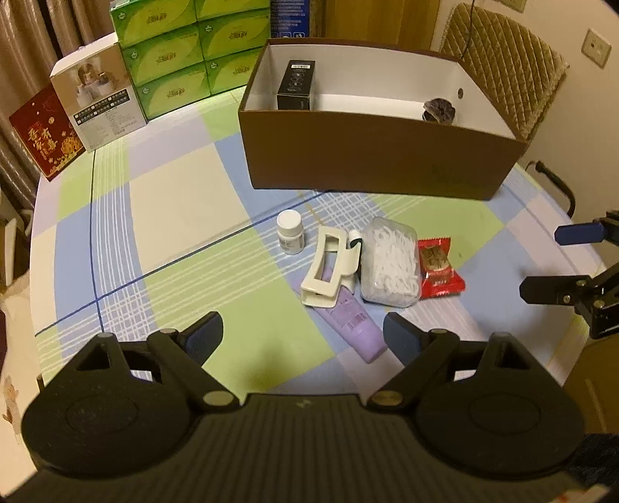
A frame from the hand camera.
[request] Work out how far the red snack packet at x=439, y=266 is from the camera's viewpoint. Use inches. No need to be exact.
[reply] 11
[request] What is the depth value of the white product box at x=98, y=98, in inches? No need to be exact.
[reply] 14
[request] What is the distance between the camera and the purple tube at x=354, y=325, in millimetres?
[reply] 243
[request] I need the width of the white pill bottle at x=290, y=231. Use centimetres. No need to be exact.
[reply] 3
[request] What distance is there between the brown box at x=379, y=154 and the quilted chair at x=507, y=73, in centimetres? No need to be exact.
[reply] 73
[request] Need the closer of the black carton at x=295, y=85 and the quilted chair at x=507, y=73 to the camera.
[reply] black carton
